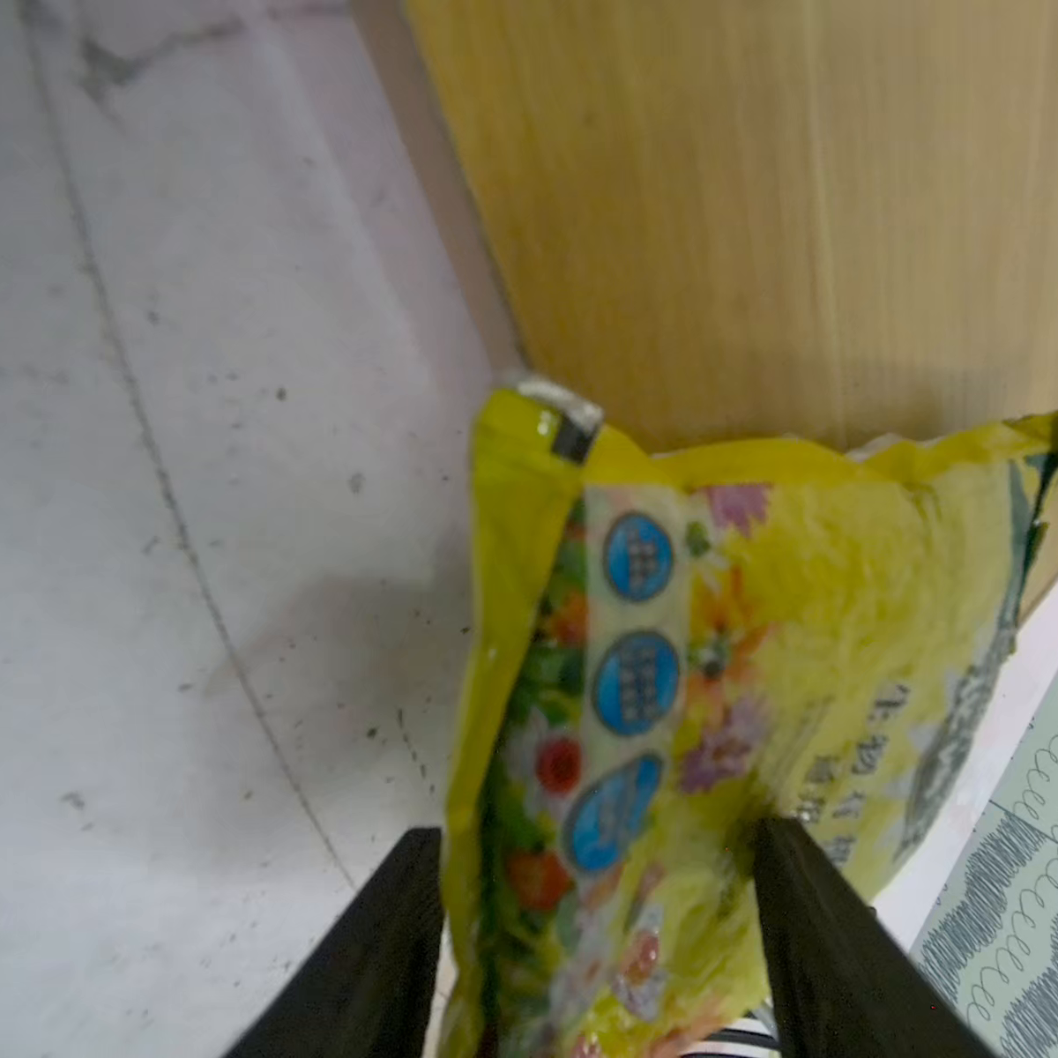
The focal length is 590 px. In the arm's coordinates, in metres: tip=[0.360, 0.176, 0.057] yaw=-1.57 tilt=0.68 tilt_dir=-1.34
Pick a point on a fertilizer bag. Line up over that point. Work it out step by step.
Fertilizer bag: at (748, 641)
Going straight down, the gripper lands at: (601, 856)
Error right in the picture ≈ 0.012 m
Error up in the picture ≈ 0.039 m
Picture right, in the arm's axes = (cos(yaw), sin(yaw)) = (cos(-1.57), sin(-1.57)) = (0.001, -1.000)
Picture up, in the arm's axes = (-sin(yaw), cos(yaw)) = (1.000, 0.001)
Move = error right * picture right + error up * picture up = 0.012 * (0.001, -1.000) + 0.039 * (1.000, 0.001) = (0.039, -0.012) m
Goal = tip + move = (0.360, 0.176) + (0.039, -0.012) = (0.399, 0.164) m
Length of the move = sqrt(0.039^2 + (-0.012)^2) = 0.041 m
Lined up to begin with (within 0.02 m)? 0.041 >= 0.02, so no
